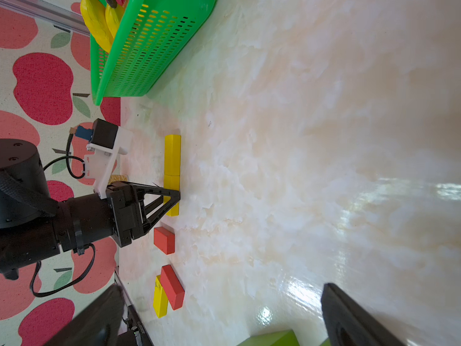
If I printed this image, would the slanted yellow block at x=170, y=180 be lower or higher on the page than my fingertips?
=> higher
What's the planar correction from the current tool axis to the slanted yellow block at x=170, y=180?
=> left: 79 mm / down: 60 mm
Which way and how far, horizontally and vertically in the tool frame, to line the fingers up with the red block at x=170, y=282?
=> left: 79 mm / down: 197 mm
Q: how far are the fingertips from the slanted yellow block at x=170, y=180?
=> 252 mm
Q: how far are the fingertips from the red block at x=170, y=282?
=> 269 mm
